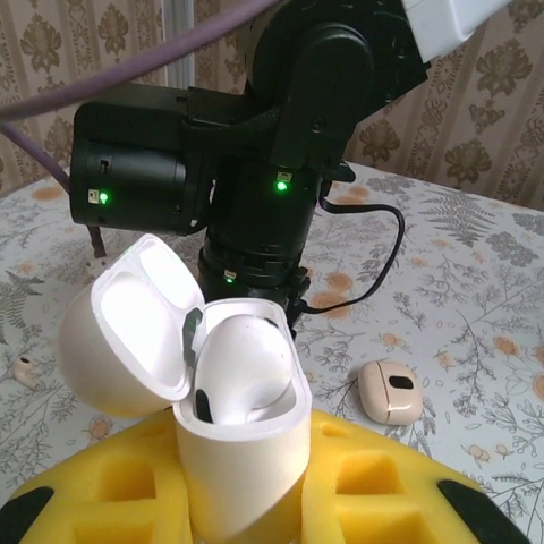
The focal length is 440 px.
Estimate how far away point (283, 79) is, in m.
0.174
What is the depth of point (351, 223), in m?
0.562
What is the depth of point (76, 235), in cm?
51.9
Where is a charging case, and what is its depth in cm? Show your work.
Position in the image: (135, 329)
Endpoints: (107, 270), (298, 487)
Size in the image = √((298 − 107)² + (487 − 270)²) = 289 px
Actual size ≈ 4.3 cm
Depth = focal length × actual size / size in the image = 440 × 4.3 / 289 = 6.5 cm
